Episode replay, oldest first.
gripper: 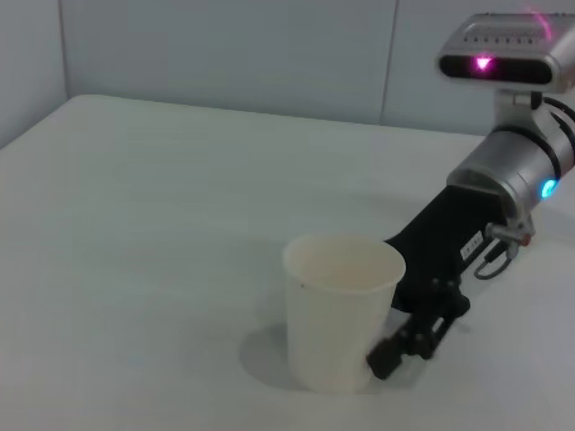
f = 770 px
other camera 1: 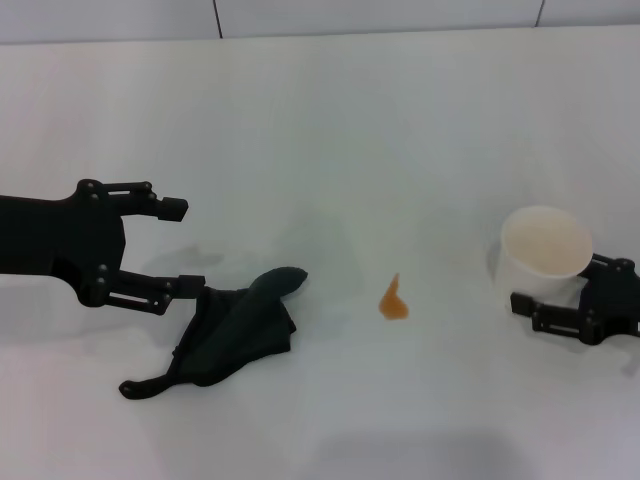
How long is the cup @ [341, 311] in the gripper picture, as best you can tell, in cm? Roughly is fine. about 10cm
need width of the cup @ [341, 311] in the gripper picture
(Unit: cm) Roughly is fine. about 6cm
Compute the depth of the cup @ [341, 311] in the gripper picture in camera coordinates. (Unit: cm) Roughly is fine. about 43cm
